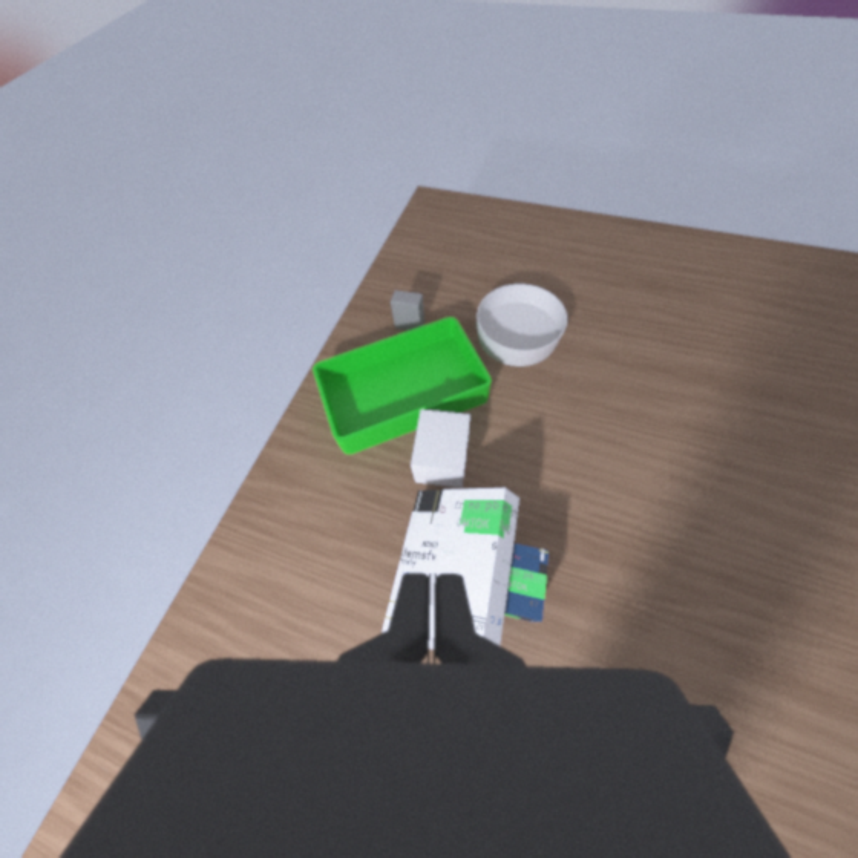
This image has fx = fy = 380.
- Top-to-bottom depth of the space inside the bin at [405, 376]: 0.037 meters
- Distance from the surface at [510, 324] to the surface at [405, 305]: 0.155 meters
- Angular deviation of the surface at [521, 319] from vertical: 90°
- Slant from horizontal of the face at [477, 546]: 37°
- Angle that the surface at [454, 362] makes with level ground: 1°
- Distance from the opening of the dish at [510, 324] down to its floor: 0.030 meters
